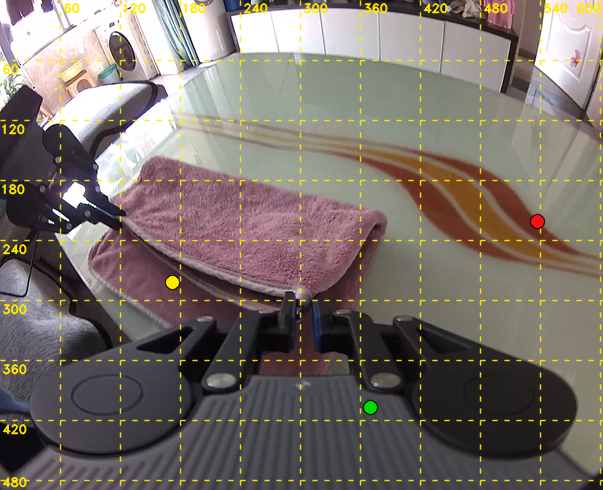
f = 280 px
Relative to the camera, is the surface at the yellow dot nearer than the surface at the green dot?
no
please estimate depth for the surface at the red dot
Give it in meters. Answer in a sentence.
The surface at the red dot is at a depth of 0.256 meters.
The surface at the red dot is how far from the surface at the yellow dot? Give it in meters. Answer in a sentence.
The 3D distance between the surface at the yellow dot and the surface at the red dot comes to 0.428 meters.
